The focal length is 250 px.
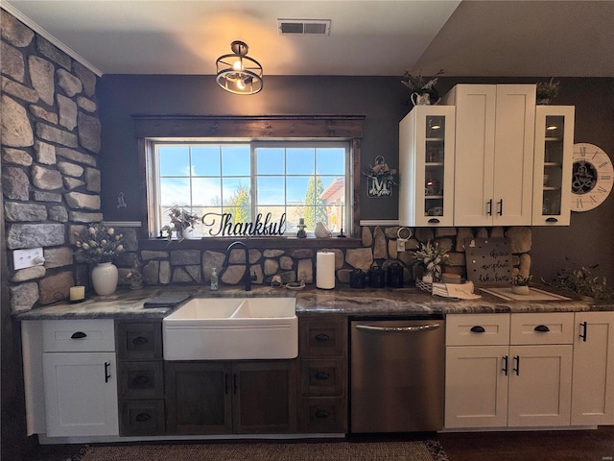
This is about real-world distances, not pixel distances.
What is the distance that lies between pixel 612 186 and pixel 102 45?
4.39 metres

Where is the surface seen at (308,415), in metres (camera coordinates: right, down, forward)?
(0.01, 1.21, 1.66)

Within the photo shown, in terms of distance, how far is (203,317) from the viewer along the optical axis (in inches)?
79.4

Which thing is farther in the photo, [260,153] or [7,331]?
[260,153]

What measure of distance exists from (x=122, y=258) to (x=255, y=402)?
65.4 inches

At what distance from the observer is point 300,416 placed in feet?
5.43

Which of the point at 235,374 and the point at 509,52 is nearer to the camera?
the point at 235,374

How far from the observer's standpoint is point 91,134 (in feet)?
6.91

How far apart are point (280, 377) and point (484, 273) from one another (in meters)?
1.90

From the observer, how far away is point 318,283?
214 cm

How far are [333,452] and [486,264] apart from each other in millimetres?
1888

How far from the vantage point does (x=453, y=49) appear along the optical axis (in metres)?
1.92

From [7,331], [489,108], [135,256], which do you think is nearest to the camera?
[7,331]

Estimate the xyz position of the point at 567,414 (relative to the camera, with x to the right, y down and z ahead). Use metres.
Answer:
(1.76, 1.24, 1.71)

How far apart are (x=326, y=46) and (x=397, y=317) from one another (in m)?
1.97

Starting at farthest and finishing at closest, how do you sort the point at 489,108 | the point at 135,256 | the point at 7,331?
the point at 135,256, the point at 489,108, the point at 7,331

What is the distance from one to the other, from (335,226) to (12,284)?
2.26 metres

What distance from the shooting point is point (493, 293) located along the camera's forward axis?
6.49 feet

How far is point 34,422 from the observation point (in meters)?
1.63

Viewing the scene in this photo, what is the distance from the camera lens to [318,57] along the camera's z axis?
6.42 feet

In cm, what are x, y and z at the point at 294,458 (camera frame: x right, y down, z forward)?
(-8, 141, 157)

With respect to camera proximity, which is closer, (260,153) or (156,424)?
(156,424)

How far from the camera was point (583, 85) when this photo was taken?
2285 mm
